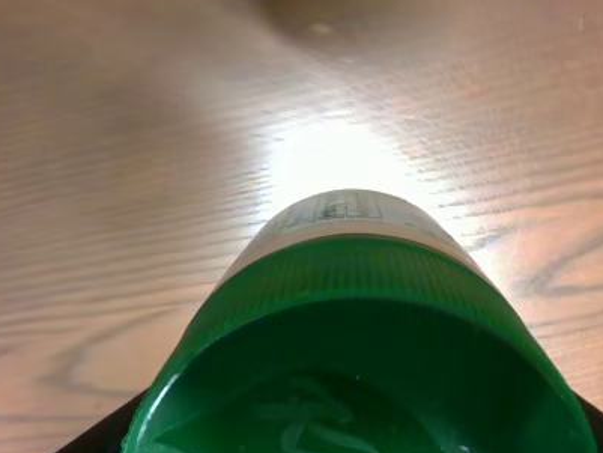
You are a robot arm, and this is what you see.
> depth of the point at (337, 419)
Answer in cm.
6.4 cm.
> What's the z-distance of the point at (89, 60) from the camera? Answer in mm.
224 mm.
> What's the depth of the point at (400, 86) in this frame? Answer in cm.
22.7 cm.
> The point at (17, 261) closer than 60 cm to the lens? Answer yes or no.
Yes.
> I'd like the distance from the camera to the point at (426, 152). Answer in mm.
243 mm.
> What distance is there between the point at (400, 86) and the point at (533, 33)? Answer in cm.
6.4 cm.
